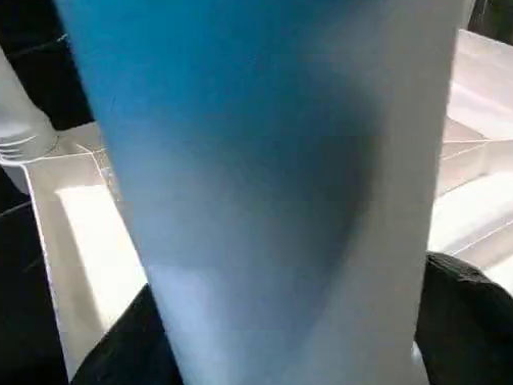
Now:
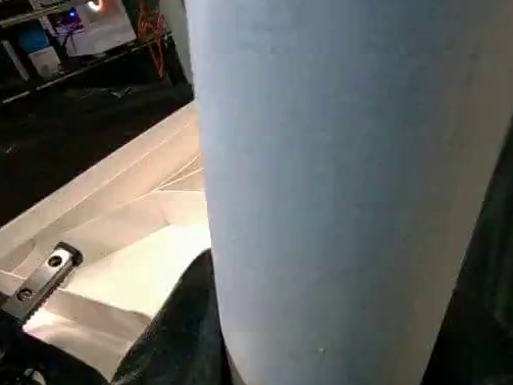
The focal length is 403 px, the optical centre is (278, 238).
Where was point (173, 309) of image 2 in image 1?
on the gripper
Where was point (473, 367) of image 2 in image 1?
on the gripper
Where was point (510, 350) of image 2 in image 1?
on the gripper
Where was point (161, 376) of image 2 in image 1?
on the gripper
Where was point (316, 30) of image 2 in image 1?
out of view
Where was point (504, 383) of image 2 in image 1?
on the gripper
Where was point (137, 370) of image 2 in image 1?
on the gripper
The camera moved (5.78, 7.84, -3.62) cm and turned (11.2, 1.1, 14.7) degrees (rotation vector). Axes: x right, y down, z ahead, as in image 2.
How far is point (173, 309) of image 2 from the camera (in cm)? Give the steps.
Match in image 1: it moves with the camera, so can't triangulate
Depth ≈ 7.2 cm
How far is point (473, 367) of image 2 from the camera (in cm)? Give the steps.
Match in image 1: it moves with the camera, so can't triangulate
Depth ≈ 6.6 cm
